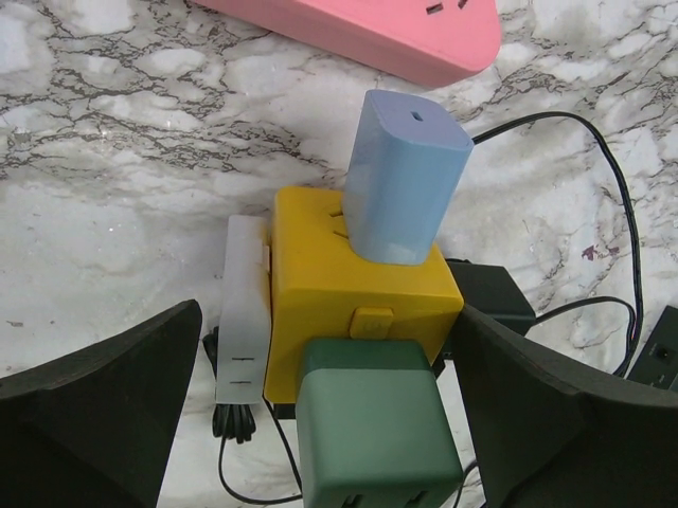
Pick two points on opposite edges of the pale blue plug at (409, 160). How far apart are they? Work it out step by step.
Physical span ~ 5.4 cm
Edge pixels: (386, 262), (424, 98)
Apparent span = sqrt((424 - 386)**2 + (262 - 98)**2) = 168 px
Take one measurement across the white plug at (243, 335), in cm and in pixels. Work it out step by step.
Physical span ~ 7.3 cm
Edge pixels: (240, 404), (250, 216)
Apparent span = sqrt((250 - 240)**2 + (404 - 216)**2) = 188 px
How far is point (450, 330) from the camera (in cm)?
14.2
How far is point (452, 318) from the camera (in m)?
0.136
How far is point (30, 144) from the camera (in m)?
0.166
